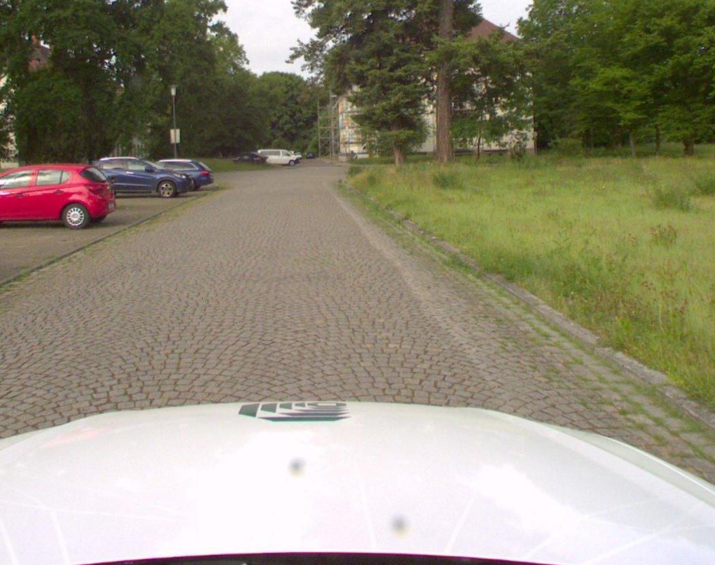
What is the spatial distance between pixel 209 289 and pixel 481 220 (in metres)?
5.81

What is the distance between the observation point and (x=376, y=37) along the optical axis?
3424 centimetres

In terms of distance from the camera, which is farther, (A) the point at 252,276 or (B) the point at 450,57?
(B) the point at 450,57

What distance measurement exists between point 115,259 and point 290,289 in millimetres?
3844

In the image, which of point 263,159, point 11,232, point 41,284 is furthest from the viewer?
point 263,159

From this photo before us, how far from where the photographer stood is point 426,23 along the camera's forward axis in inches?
1488

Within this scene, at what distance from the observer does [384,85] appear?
119 feet

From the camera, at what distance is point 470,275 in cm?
833

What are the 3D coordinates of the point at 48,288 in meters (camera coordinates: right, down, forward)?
(-3.74, 0.09, 7.73)

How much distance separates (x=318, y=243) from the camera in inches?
419

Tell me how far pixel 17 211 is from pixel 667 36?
36698 millimetres

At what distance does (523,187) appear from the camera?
65.2 feet

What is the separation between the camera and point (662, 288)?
5990 millimetres

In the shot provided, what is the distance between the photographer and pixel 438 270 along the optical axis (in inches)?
334

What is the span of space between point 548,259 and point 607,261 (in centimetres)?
71

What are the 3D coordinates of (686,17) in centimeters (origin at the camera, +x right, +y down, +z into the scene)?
(2003, -1601, 4060)

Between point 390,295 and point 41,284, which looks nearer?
point 390,295

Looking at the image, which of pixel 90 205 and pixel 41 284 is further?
pixel 90 205

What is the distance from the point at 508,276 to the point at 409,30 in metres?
31.8

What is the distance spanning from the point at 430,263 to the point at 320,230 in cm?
378

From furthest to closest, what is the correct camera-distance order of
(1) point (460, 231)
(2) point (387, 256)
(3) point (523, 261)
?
(1) point (460, 231) > (2) point (387, 256) > (3) point (523, 261)

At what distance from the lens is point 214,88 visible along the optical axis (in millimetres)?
74656

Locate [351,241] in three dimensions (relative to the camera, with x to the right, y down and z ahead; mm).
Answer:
(-151, -685, 11082)
